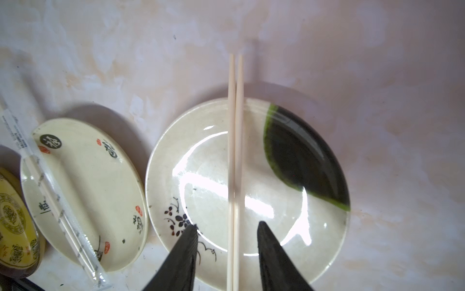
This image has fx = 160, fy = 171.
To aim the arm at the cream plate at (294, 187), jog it five centimetres to the right and zero centimetres up.
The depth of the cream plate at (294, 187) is twelve centimetres.
